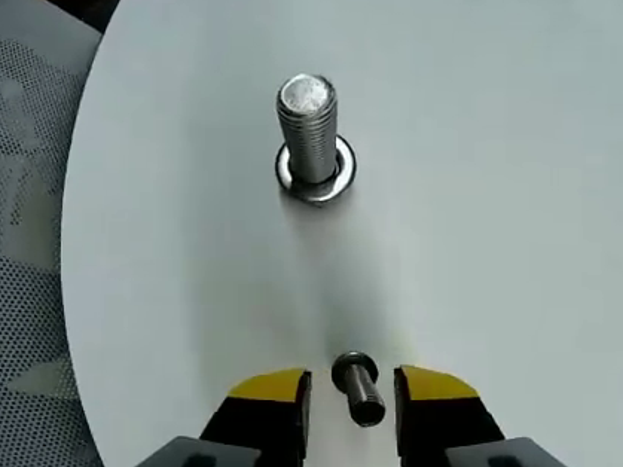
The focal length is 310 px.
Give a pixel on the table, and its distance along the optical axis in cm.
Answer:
[558,174], 14.6 cm

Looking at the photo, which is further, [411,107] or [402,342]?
[411,107]

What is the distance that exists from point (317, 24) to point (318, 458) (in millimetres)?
259

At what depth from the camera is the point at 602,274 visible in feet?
0.42

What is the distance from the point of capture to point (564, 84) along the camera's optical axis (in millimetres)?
164

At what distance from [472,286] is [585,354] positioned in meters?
0.09

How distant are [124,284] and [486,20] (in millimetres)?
316

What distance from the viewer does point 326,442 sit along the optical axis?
12.3 centimetres

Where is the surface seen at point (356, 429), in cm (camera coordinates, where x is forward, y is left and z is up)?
(12.4, -1.9, -9.0)

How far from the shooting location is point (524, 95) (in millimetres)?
161

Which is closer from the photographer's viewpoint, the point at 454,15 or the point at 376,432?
the point at 376,432

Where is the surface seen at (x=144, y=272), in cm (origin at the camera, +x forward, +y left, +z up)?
(14.9, 8.8, -2.1)

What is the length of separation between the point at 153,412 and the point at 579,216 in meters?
0.27

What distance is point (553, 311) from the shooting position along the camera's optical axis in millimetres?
128

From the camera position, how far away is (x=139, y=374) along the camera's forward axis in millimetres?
136

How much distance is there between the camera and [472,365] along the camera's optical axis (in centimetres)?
12.7

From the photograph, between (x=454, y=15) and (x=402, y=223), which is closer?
(x=402, y=223)

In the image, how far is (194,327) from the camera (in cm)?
14.0
